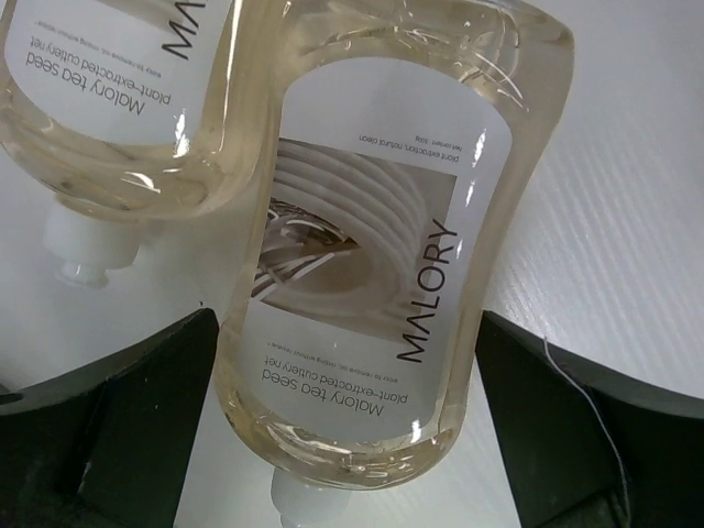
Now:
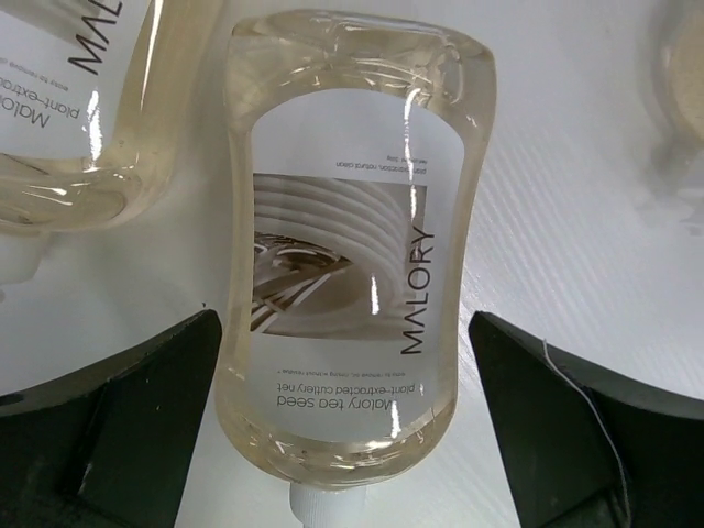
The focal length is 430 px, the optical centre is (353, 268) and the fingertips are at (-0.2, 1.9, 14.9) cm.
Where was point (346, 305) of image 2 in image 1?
[345, 291]
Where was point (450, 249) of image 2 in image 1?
[476, 252]
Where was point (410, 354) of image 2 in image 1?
[408, 361]
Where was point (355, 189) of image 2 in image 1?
[375, 168]
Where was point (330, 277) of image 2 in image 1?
[334, 257]
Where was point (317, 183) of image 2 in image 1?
[337, 155]
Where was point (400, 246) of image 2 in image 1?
[415, 239]
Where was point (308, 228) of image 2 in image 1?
[320, 201]
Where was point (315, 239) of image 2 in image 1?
[325, 214]
